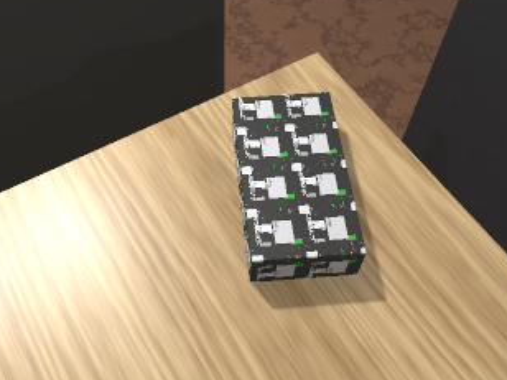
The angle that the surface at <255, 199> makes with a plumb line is 90°.
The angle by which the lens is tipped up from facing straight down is 34°.
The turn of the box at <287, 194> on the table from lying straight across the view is 84°.
